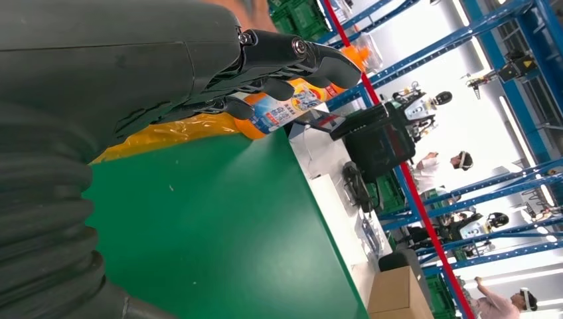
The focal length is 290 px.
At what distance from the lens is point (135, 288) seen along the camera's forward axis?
11.19 inches
